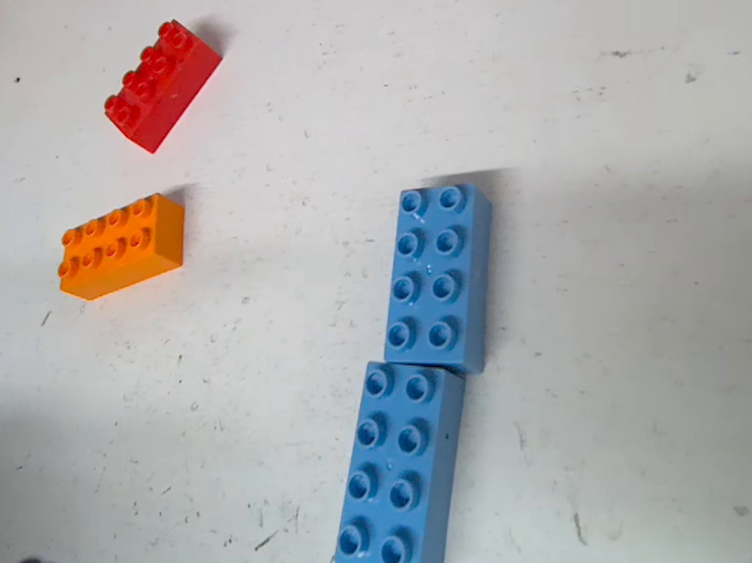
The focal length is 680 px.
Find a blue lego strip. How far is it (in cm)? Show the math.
Pixel: (439, 279)
Opposite edges: (433, 365), (446, 186)
Size in pixels = √((446 - 433)² + (365 - 186)²) = 179 px
Physical size ≈ 6.2 cm
Depth = focal length × physical size / size in pixels = 680 × 6.2 / 179 = 23.6 cm
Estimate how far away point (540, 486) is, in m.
0.225
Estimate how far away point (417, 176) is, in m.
0.293
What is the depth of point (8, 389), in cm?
36.6
